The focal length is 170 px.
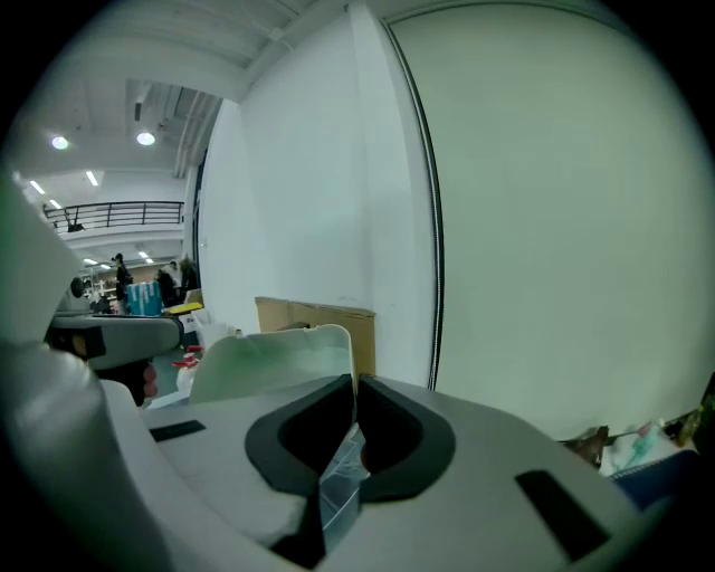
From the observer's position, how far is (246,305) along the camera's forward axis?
0.833 m

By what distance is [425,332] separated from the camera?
400 mm

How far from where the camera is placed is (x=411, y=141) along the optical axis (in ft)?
1.058

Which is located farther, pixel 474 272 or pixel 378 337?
pixel 474 272

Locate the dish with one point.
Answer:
[280,352]

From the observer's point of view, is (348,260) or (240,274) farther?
(240,274)

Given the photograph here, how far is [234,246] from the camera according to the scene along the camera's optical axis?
86.9 cm

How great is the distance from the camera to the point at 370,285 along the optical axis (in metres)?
0.391

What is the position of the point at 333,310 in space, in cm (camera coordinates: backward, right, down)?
(-41.5, -5.9, 6.0)

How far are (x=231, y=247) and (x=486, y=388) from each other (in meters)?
1.411

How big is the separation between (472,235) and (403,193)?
0.261 m

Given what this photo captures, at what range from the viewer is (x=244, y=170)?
0.757 meters

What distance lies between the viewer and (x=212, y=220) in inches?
46.71

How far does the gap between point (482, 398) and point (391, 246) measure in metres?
0.567

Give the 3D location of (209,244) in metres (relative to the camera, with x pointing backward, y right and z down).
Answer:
(-1.279, -1.413, -0.405)

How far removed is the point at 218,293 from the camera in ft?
3.936

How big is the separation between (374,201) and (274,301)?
0.505 m

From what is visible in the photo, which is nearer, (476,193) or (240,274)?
(476,193)
